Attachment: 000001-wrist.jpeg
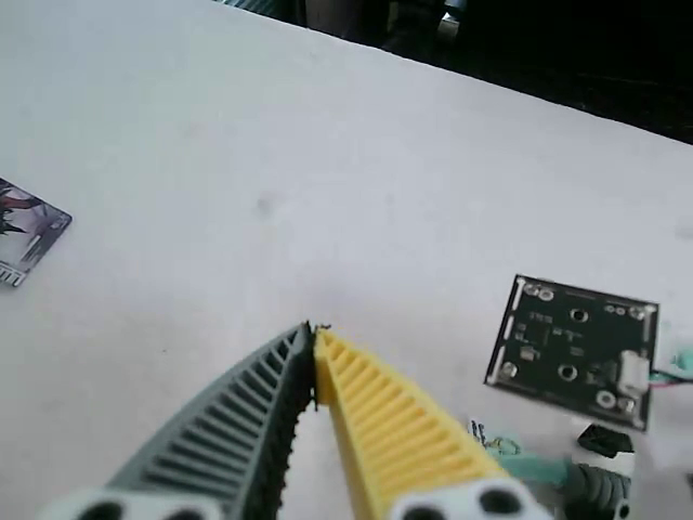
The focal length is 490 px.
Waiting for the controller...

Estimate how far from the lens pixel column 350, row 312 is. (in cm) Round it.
around 27 centimetres
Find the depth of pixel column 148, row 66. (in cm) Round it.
around 37 centimetres
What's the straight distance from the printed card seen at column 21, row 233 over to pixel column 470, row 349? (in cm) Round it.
around 25 centimetres
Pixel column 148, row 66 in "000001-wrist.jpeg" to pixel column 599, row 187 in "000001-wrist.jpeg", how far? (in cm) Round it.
around 35 centimetres
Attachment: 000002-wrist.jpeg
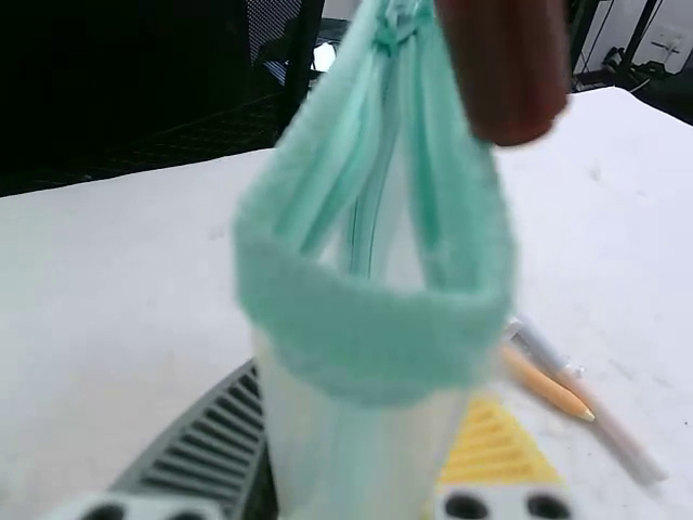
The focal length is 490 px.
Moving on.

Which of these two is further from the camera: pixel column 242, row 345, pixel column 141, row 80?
pixel column 141, row 80
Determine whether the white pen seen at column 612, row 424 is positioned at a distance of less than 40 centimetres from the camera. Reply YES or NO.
YES
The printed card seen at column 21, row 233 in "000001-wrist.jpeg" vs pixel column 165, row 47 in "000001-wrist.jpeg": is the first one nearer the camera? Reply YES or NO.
YES
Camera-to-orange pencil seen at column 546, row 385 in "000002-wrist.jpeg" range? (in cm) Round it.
around 29 centimetres
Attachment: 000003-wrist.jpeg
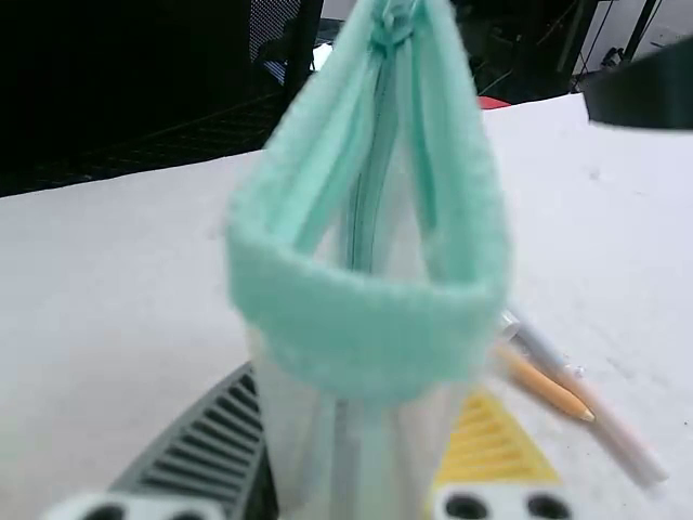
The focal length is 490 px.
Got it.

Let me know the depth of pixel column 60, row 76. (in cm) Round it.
around 50 centimetres
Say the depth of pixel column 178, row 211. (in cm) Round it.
around 40 centimetres
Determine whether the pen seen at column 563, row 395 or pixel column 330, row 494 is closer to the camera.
pixel column 330, row 494
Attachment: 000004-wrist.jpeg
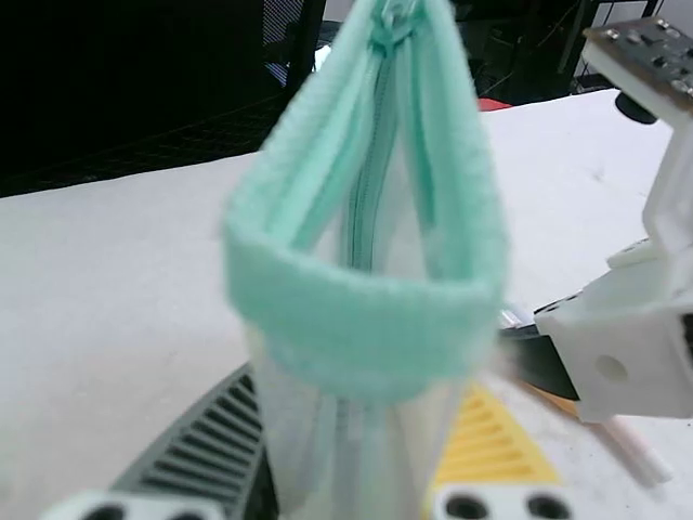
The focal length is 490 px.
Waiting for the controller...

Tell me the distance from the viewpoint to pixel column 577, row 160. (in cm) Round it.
around 52 centimetres
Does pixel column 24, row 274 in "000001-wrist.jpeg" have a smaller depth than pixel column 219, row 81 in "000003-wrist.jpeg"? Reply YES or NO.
YES
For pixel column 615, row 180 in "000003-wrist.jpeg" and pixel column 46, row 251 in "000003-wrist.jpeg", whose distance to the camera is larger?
pixel column 615, row 180 in "000003-wrist.jpeg"
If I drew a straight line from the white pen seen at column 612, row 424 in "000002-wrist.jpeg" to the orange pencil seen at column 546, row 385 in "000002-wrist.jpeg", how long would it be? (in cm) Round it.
around 4 centimetres
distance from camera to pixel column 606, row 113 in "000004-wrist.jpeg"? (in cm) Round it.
around 62 centimetres
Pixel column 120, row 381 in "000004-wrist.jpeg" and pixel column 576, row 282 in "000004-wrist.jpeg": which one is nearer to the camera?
pixel column 120, row 381 in "000004-wrist.jpeg"
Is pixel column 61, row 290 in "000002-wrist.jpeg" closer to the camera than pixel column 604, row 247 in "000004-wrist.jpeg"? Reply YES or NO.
YES
